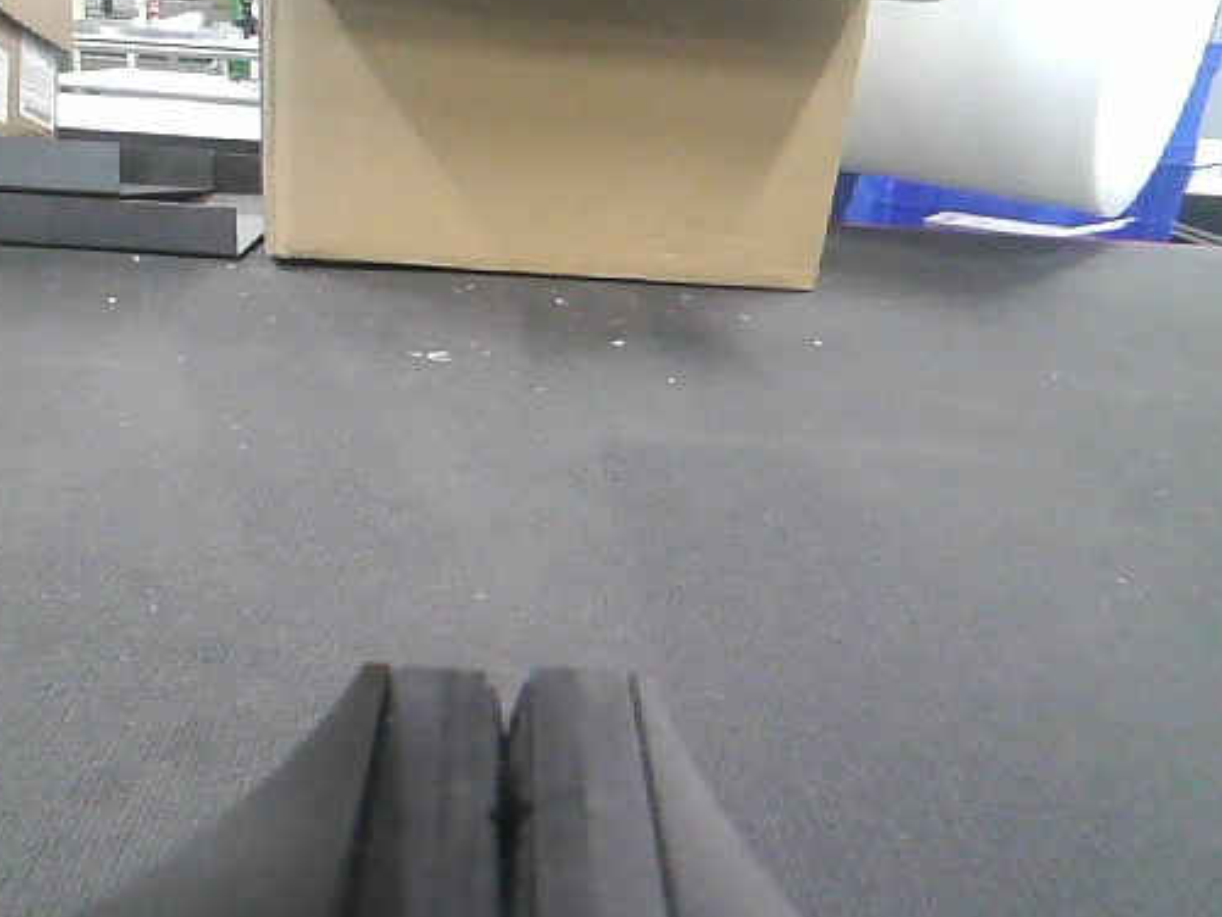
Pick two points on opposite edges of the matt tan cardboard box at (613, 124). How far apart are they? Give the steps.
Physical size ~ 43.9 cm
Edge pixels: (267, 124), (845, 124)
Apparent size = 845 - 267 = 578 px
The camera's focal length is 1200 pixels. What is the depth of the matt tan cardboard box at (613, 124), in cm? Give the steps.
Depth = focal length * physical size / apparent size = 1200 * 43.9 / 578 = 91.1 cm
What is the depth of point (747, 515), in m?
0.533
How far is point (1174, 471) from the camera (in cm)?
62.7
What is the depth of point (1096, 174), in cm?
107.5
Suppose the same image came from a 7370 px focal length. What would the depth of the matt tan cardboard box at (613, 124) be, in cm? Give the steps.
Depth = focal length * physical size / apparent size = 7370 * 43.9 / 578 = 559.8 cm
